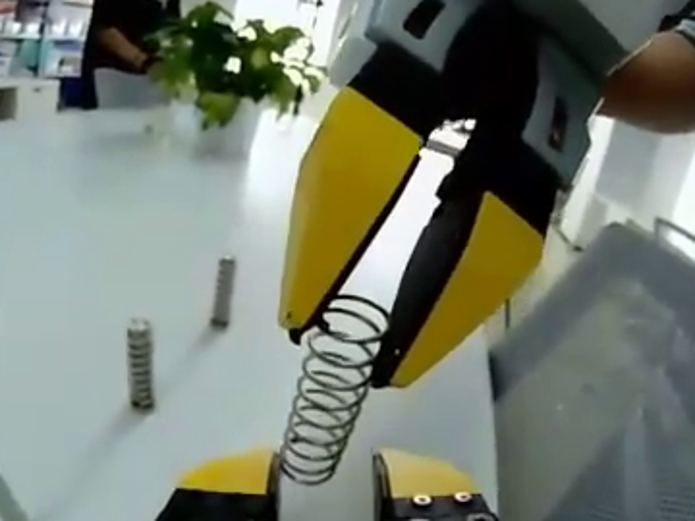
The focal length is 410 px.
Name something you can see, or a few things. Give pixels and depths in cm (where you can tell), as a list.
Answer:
- spring-sleeved pin (139, 365): 18.6 cm
- thin coiled steel spring (333, 392)

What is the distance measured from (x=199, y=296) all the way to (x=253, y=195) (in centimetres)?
31.6

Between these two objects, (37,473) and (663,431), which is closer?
(37,473)

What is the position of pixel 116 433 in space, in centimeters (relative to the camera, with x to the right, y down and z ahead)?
(-12.3, 9.3, 18.0)

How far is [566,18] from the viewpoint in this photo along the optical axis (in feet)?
0.348

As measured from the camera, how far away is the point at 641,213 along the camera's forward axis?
3617 mm

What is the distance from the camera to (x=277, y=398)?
242mm

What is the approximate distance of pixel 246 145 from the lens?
0.830 m

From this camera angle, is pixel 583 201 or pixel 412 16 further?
pixel 583 201

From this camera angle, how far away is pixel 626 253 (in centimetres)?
27.7

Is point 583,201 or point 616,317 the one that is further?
point 583,201

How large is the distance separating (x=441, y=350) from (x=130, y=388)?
18.6 centimetres

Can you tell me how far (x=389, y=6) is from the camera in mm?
92

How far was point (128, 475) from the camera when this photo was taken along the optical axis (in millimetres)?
159

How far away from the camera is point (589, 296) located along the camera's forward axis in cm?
29.8

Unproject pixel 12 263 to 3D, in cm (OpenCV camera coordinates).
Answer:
(-30.3, 0.2, 27.9)

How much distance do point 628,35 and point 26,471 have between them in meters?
0.310

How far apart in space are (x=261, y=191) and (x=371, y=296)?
1.049 feet
